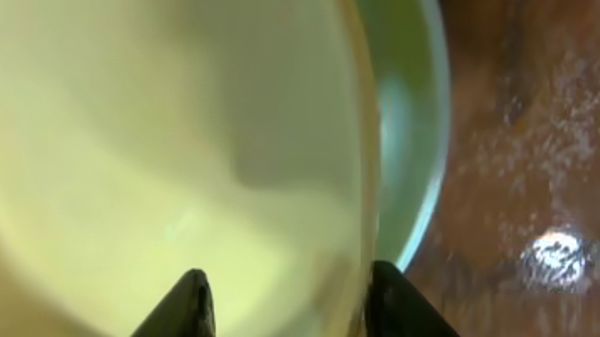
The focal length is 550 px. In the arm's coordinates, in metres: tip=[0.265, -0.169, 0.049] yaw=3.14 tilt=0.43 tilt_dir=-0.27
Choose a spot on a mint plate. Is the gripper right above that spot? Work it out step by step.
Mint plate: at (418, 96)
Where the gripper would land: (357, 189)
Offset right in the picture ~ 0.012 m
Offset up in the picture ~ 0.025 m
Picture right, in the arm's axes = (cos(yaw), sin(yaw)) = (cos(3.14), sin(3.14)) = (-1.000, 0.002)
Picture up, in the arm's axes = (-sin(yaw), cos(yaw)) = (-0.002, -1.000)
Move = offset right * picture right + offset up * picture up = 0.012 * (-1.000, 0.002) + 0.025 * (-0.002, -1.000) = (-0.012, -0.025) m
Goal = tip + move = (0.265, -0.169) + (-0.012, -0.025) = (0.253, -0.194) m
Length of the move = sqrt((-0.012)**2 + (-0.025)**2) = 0.028 m
Lined up (within 0.02 m)? 0.028 >= 0.02, so no
